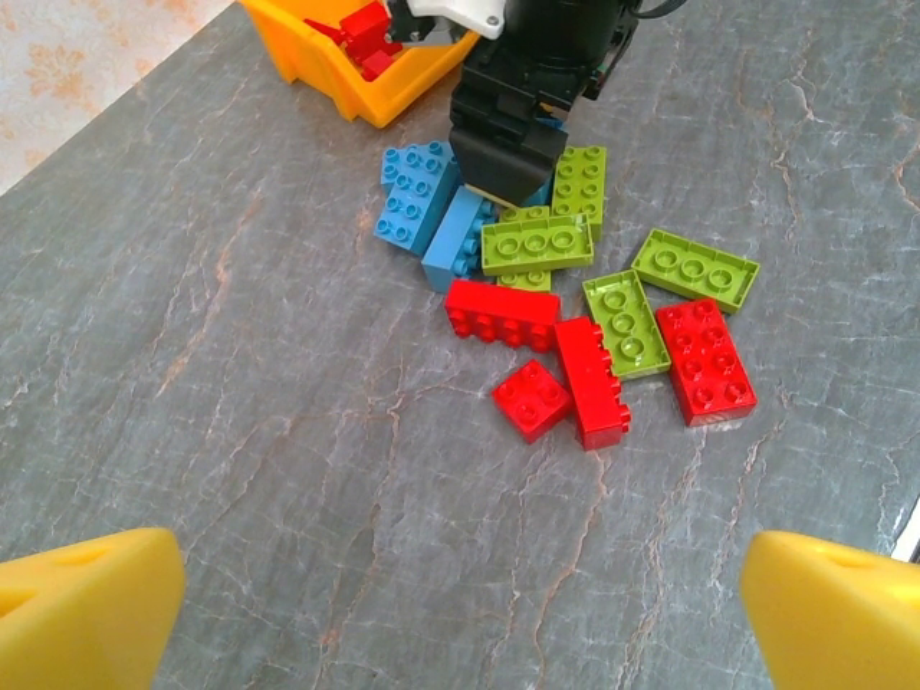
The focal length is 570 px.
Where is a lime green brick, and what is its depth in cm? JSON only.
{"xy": [692, 269], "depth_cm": 33.1}
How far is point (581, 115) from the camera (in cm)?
41.4
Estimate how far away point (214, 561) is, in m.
0.316
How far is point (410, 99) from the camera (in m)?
0.424
